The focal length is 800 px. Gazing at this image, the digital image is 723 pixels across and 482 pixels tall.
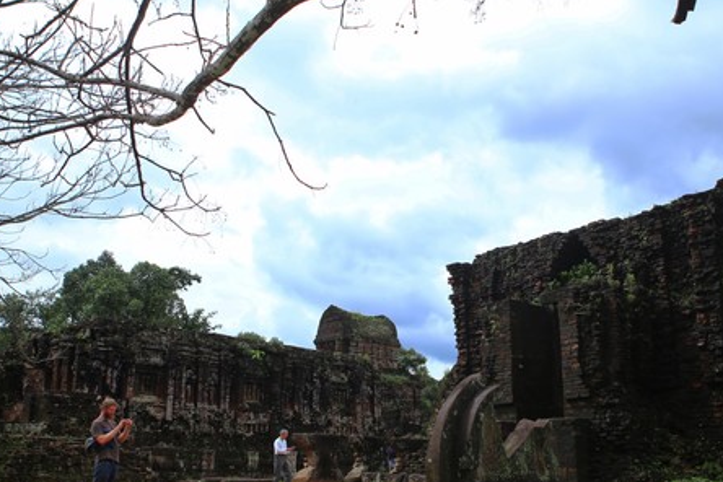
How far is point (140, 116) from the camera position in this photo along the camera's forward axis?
15.7ft

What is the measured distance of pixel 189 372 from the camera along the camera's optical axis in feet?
80.8

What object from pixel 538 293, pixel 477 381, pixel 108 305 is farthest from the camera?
pixel 108 305

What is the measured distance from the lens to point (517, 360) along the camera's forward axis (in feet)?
42.2

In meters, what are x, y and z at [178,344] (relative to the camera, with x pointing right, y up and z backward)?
(-5.62, -3.19, -24.57)

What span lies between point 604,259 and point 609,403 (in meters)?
3.44

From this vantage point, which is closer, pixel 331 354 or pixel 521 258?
pixel 521 258

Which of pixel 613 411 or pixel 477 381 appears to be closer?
pixel 477 381

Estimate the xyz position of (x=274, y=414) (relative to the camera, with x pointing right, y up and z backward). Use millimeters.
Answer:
(-2885, -5763, -26357)

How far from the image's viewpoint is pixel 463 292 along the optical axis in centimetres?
1761

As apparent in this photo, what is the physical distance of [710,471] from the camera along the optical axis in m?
11.3

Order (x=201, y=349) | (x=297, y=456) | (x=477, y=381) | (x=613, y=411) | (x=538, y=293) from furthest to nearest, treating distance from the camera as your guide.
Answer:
(x=201, y=349) > (x=297, y=456) > (x=538, y=293) > (x=613, y=411) > (x=477, y=381)

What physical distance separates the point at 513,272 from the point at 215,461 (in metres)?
9.62

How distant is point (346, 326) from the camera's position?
116ft

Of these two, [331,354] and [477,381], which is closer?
[477,381]

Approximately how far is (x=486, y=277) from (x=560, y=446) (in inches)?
304

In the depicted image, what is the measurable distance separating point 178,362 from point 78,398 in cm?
535

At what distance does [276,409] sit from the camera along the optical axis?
2653 centimetres

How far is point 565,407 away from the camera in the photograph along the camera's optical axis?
495 inches

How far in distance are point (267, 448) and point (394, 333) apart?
13.5 metres

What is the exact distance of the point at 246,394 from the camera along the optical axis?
2616 centimetres

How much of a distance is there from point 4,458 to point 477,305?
9.60 metres

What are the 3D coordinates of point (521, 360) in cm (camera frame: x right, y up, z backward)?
(263, -197, -1294)
